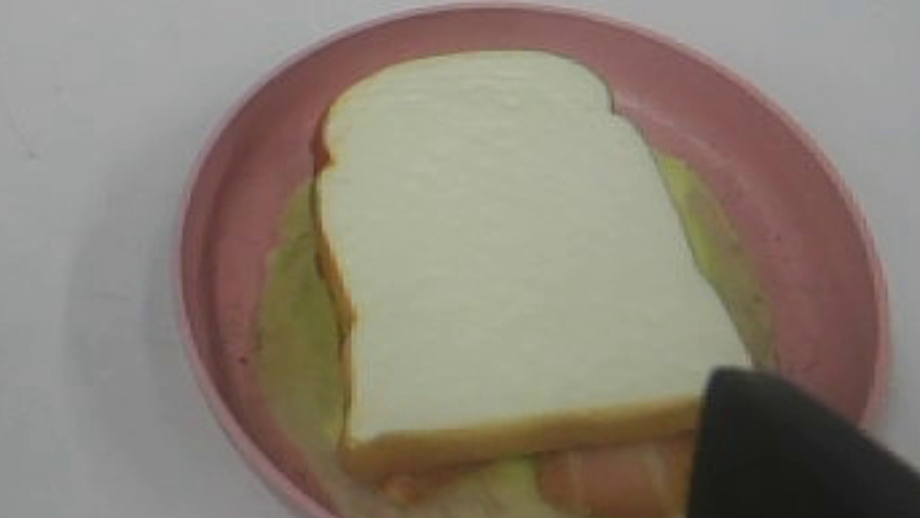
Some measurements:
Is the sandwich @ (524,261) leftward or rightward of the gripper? Right.
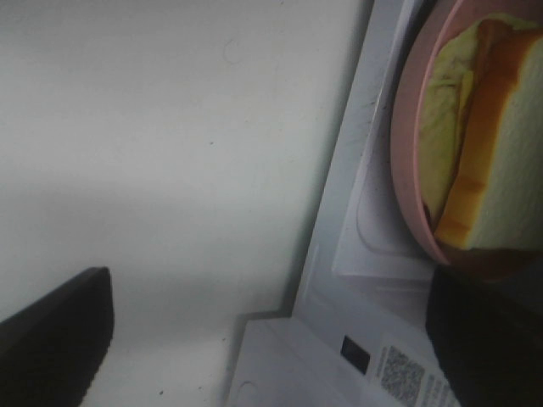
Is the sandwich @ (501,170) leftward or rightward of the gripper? Right.
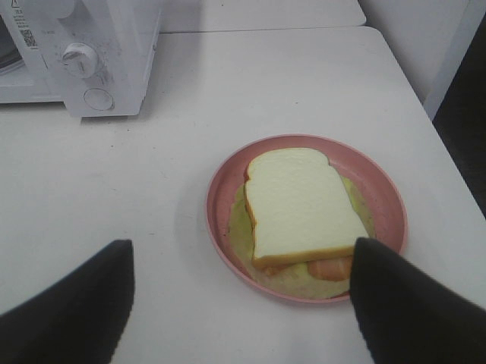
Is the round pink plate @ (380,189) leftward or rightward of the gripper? Right.
